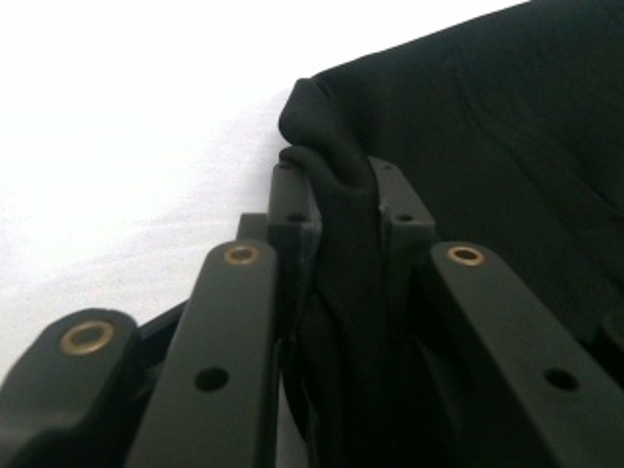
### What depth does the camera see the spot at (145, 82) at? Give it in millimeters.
124 mm

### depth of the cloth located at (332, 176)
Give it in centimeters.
9.3 cm

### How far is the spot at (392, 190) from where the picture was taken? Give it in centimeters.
9.2 cm

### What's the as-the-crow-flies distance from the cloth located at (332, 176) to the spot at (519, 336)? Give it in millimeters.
51 mm

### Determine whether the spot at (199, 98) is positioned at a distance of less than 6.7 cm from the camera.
no

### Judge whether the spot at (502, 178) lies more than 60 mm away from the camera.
yes

